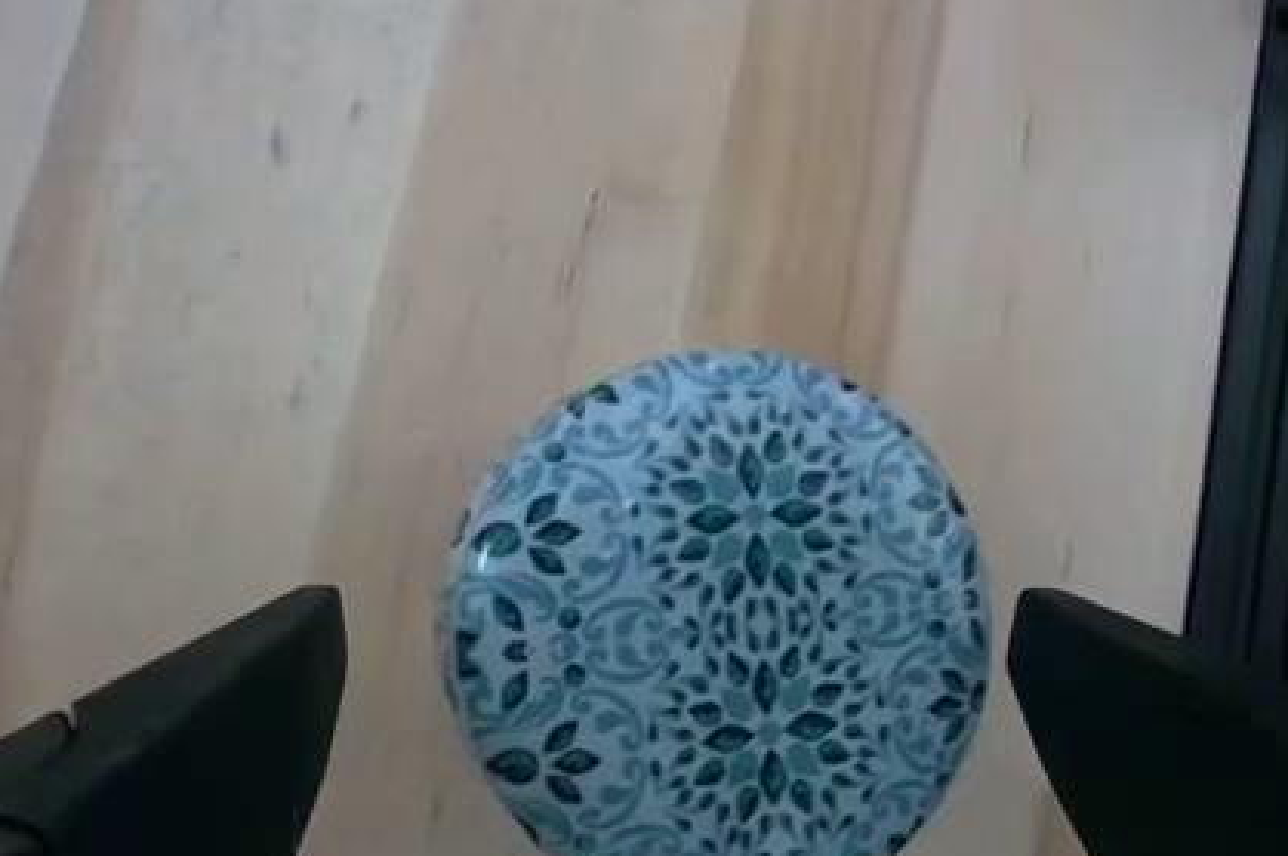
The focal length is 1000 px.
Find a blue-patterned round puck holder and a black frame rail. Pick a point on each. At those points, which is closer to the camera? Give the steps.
Blue-patterned round puck holder: pixel (725, 632), depth ≈ 10.0 cm
Black frame rail: pixel (1280, 297), depth ≈ 17.2 cm
Depths: 10.0 < 17.2
Answer: blue-patterned round puck holder
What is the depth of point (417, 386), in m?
0.134
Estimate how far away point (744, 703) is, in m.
0.100
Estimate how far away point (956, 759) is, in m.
0.106
